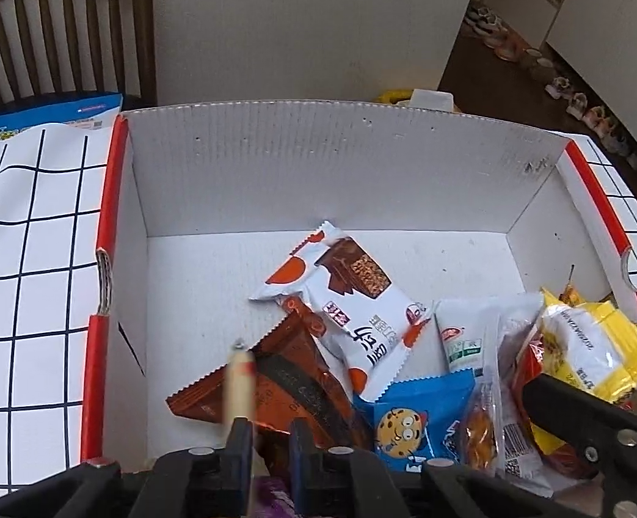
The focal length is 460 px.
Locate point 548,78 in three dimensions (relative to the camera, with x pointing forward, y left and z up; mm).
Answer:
(2026, -1200, 962)

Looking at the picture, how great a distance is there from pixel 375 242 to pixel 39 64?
888mm

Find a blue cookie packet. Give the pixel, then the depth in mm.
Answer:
(422, 426), 202 mm

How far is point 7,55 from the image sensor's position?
736 mm

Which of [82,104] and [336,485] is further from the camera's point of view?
[82,104]

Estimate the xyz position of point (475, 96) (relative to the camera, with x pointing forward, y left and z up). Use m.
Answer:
(1.857, -0.700, 0.728)

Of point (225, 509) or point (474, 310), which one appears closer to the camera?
point (225, 509)

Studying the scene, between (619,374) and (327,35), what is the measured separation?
105.8 cm

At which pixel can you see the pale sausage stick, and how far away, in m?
(240, 396), 0.197 m

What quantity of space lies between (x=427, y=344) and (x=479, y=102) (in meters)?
1.838

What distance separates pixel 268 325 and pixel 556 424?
0.177 metres

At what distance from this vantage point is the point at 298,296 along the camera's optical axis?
251 millimetres

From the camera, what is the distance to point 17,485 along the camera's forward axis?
0.185 metres

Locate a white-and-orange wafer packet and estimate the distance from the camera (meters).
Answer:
(349, 304), 0.249 meters

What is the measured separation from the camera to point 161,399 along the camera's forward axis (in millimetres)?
231

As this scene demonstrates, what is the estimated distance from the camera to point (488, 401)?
0.214 m

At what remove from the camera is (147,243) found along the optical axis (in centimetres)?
28.3

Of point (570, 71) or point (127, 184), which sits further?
point (570, 71)

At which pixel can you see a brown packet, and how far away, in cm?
[294, 396], 19.9 cm

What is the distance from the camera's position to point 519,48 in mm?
2132

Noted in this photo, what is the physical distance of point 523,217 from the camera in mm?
320
